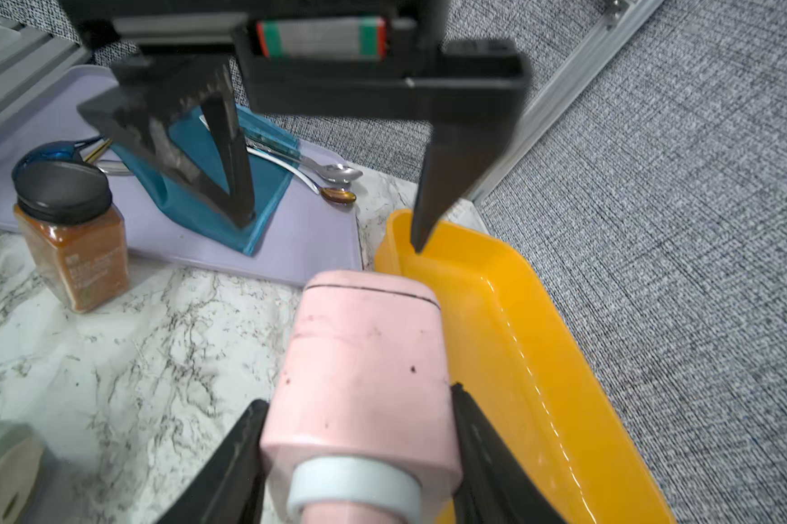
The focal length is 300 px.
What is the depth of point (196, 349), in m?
0.26
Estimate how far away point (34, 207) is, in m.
0.17
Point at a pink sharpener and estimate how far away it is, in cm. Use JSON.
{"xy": [357, 442], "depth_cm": 7.2}
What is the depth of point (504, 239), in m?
0.65
